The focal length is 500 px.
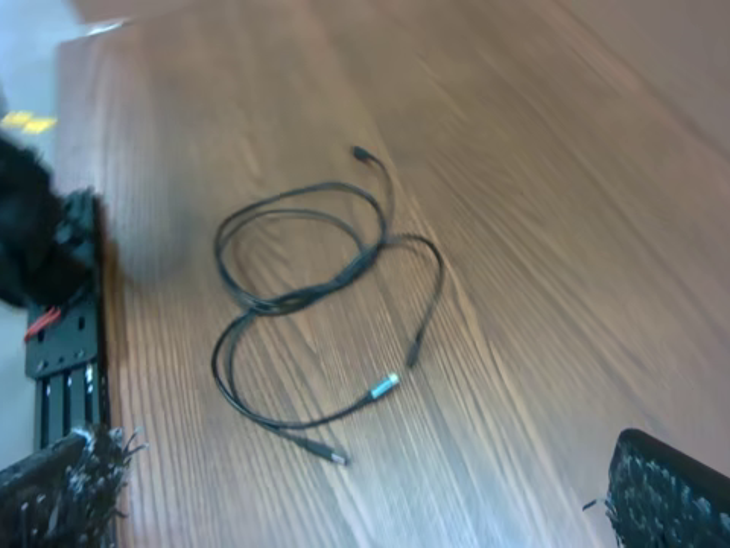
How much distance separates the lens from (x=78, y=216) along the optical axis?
0.586 m

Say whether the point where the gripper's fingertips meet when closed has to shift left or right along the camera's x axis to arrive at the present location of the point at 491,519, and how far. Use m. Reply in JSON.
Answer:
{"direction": "right", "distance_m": 0.101}

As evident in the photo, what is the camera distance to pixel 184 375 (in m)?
0.489

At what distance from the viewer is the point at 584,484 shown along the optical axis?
0.403 m

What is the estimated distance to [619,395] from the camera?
441 mm

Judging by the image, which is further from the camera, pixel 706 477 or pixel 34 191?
pixel 34 191

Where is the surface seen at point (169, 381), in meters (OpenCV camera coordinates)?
(-0.192, 0.106, 0.488)

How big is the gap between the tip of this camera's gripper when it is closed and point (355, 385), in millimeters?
380

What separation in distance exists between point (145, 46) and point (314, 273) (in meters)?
0.571

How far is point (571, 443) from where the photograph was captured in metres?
0.421

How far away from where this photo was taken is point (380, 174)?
0.614m

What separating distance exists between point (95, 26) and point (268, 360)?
74.3cm

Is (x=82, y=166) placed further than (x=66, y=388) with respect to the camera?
Yes

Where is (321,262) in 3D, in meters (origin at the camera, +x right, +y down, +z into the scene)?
(-0.048, -0.013, 0.548)

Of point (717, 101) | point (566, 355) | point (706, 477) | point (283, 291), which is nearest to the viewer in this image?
point (706, 477)

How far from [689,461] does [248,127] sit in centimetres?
68.8

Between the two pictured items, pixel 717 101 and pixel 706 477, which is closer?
pixel 706 477

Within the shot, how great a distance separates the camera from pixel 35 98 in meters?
0.831

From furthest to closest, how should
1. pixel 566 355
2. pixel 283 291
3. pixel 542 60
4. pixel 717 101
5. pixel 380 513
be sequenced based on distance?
pixel 542 60 > pixel 717 101 > pixel 283 291 > pixel 566 355 > pixel 380 513

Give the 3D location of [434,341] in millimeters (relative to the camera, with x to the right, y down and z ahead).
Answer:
(68, 67, 486)

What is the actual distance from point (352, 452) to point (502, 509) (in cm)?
13.3

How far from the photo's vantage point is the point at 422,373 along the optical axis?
1.536ft

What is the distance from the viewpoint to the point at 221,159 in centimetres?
65.6

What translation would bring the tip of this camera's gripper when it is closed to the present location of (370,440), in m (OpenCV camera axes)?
(0.003, 0.113, 0.343)

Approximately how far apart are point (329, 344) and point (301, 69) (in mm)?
465

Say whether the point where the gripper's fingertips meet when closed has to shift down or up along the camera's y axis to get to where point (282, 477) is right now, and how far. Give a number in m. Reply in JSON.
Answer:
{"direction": "down", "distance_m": 0.142}

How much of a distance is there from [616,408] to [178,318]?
0.437 meters
